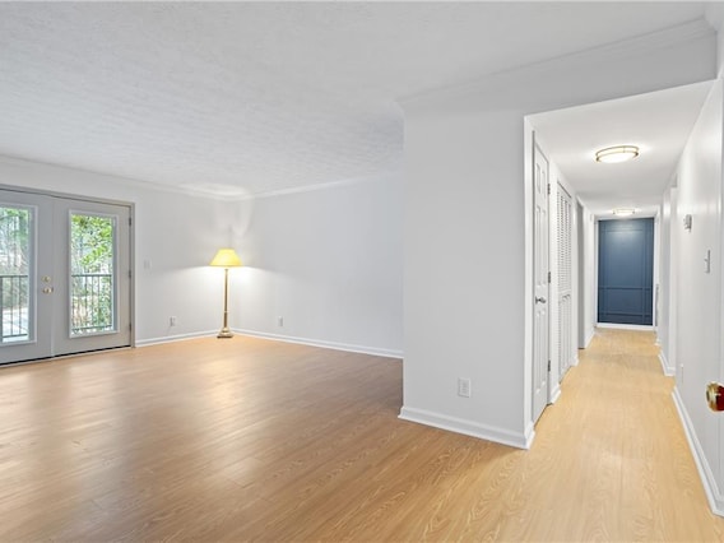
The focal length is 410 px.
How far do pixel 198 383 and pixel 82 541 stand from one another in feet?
7.67

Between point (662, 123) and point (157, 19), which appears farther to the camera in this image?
point (662, 123)

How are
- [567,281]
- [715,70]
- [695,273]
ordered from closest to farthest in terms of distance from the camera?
[715,70], [695,273], [567,281]

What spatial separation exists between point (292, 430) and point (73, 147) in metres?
3.64

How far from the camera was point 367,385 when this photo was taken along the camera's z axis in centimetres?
392

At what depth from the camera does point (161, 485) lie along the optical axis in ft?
6.94

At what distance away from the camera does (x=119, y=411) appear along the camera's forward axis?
10.5 feet

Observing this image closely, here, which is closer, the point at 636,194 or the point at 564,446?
the point at 564,446

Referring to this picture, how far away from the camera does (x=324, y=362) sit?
4889mm

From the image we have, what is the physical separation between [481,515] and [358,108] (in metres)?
2.75

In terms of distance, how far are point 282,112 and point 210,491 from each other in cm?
264

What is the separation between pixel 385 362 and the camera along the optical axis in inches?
194

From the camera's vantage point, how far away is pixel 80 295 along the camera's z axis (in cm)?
525

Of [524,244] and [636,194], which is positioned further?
[636,194]

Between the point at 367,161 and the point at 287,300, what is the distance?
2668 millimetres

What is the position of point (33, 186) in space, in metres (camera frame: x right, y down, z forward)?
(-3.81, -0.98, 4.78)

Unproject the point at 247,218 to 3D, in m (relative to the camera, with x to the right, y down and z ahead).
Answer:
(-1.90, -0.88, 6.83)

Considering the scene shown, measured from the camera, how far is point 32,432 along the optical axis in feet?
9.07

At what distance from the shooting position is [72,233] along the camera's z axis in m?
5.14

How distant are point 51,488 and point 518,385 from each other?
103 inches

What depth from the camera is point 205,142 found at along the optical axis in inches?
156

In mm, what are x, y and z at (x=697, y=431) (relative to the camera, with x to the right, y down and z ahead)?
(2006, 955, 2406)

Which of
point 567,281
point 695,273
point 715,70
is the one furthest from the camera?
point 567,281
